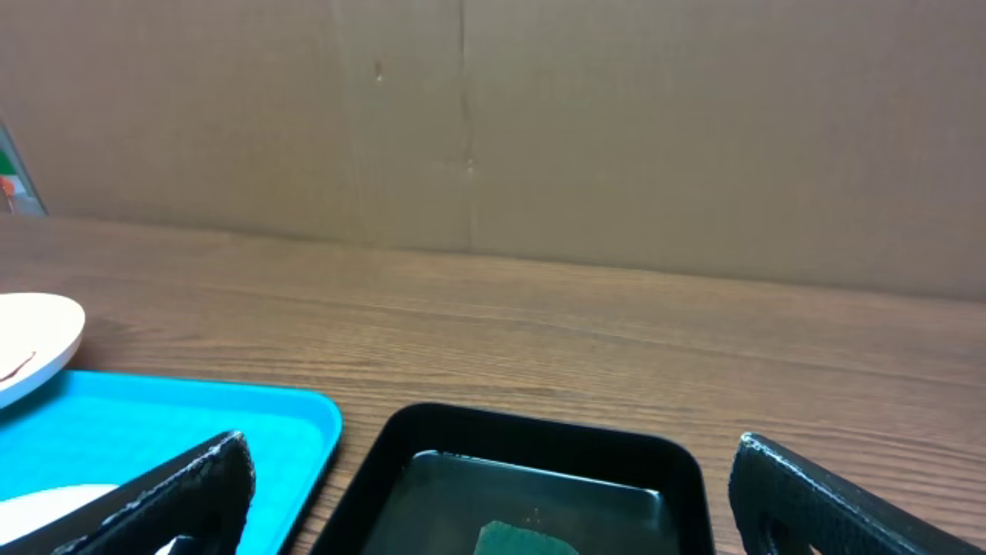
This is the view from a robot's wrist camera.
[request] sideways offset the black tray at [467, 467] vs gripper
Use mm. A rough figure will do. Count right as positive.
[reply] -15
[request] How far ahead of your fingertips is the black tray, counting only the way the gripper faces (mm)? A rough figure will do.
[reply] 177
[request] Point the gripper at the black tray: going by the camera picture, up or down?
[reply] down
